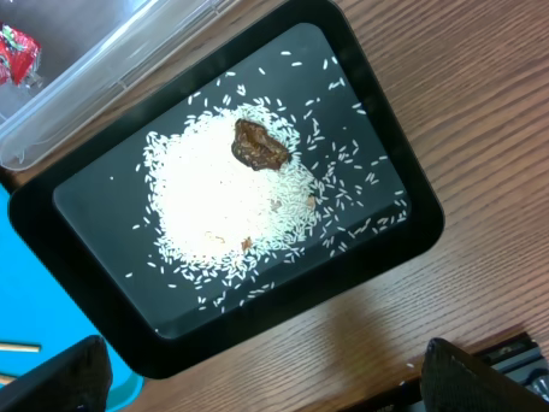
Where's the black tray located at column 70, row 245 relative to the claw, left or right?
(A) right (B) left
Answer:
B
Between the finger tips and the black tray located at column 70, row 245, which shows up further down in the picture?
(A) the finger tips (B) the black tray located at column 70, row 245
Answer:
A
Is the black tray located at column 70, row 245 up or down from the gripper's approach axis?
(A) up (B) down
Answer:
B
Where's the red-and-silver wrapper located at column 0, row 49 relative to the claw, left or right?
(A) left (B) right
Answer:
A
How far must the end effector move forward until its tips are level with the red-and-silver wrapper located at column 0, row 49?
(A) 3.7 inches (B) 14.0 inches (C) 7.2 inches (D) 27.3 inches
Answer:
C
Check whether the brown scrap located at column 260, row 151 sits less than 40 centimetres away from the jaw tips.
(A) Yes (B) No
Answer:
A
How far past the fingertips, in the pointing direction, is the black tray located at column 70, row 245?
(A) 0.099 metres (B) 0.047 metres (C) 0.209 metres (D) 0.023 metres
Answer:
C
